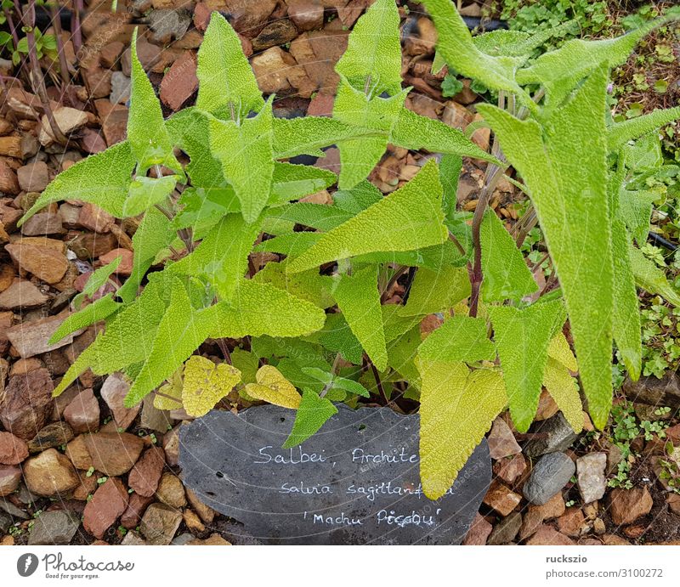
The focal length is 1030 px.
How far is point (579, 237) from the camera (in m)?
0.58
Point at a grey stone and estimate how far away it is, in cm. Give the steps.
Position in the image: (327, 478)
Endpoints: (179, 458), (480, 501)
Apparent span = sqrt((480 - 179)**2 + (501 - 458)**2) = 304 px
Real span ~ 24.4 cm
Depth = focal length * real span / apparent span = 1030 * 24.4 / 304 = 82.7 cm
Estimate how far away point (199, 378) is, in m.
0.75
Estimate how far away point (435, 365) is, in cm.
73.6
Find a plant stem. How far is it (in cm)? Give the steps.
Position in the image: (478, 218)
Endpoints: (471, 315), (501, 91)
Apparent span = sqrt((501 - 471)**2 + (315 - 91)**2) = 226 px
Real span ~ 15.3 cm
Depth = focal length * real span / apparent span = 1030 * 15.3 / 226 = 69.7 cm
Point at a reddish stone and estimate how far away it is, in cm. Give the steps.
Position in the image: (113, 451)
Endpoints: (87, 448), (139, 454)
Apparent span = sqrt((139 - 87)**2 + (454 - 448)**2) = 52 px
Real span ~ 4.6 cm
Depth = focal length * real span / apparent span = 1030 * 4.6 / 52 = 91.1 cm
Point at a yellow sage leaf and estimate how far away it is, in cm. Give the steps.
Position in the image: (454, 419)
Endpoints: (430, 499), (467, 368)
Apparent span = sqrt((467 - 430)**2 + (499 - 368)**2) = 136 px
Real span ~ 9.6 cm
Depth = focal length * real span / apparent span = 1030 * 9.6 / 136 = 72.7 cm
